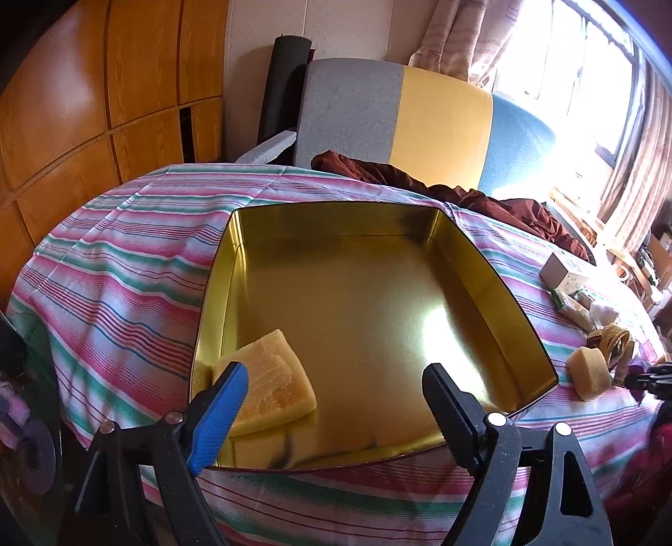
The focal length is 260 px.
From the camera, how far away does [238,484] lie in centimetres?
13.3

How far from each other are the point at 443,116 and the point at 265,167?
723mm

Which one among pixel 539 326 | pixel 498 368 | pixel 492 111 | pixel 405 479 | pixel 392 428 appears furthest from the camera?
pixel 492 111

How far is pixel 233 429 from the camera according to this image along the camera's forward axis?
0.144m

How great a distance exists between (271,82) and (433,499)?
4.205ft

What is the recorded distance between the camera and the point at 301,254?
1.001 ft

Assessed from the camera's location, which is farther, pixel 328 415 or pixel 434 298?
pixel 434 298

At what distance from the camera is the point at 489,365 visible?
0.706ft

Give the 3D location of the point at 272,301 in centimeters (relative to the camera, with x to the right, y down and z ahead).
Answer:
(-6.1, 0.8, 25.1)

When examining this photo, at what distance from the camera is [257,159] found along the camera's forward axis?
613 millimetres

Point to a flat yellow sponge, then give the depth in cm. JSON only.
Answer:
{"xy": [273, 378], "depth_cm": 15.6}

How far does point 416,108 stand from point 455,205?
566mm

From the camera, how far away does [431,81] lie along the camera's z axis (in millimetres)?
677

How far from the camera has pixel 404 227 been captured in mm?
339

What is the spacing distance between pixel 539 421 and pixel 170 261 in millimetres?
455

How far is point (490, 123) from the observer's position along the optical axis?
0.704m

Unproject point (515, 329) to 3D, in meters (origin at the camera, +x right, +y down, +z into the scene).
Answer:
(0.176, 0.034, 0.204)

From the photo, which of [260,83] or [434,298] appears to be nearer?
[434,298]
